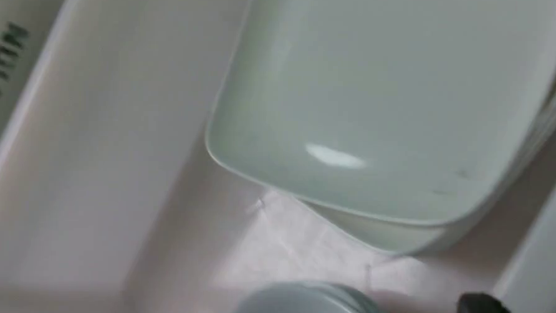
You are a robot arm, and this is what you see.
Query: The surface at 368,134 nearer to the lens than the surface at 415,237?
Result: no
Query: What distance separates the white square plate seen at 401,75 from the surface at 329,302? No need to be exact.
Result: roughly 15 cm
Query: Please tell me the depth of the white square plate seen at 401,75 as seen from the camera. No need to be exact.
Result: roughly 36 cm
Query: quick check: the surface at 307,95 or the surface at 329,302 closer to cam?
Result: the surface at 329,302
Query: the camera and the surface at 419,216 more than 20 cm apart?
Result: yes
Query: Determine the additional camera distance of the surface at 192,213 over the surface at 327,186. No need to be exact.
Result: roughly 14 cm
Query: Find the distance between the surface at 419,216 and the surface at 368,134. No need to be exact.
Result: roughly 7 cm
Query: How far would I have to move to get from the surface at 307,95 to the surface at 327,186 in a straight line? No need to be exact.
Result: roughly 8 cm
